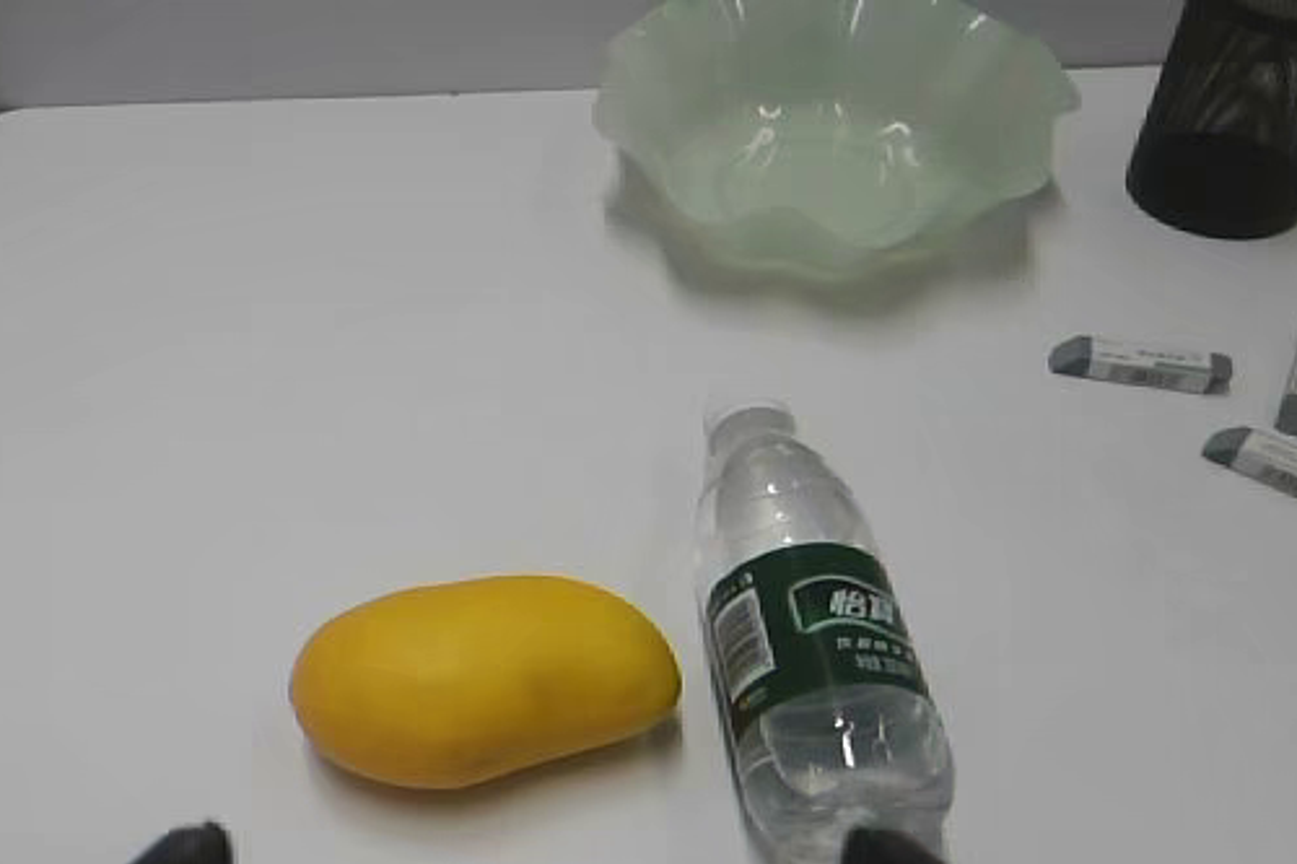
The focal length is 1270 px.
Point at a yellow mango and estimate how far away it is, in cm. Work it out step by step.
Location: (478, 678)
Edge pixels: (301, 723), (661, 633)
Size in the image = √((661 − 301)² + (723 − 633)²) = 371 px
Real size ≈ 11.4 cm
Depth = focal length × real size / size in the image = 1270 × 11.4 / 371 = 39.0 cm
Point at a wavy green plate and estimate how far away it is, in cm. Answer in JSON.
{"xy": [833, 120], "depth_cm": 64.6}
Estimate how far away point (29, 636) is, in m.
0.452
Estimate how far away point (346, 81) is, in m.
0.685
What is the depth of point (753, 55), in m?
0.638
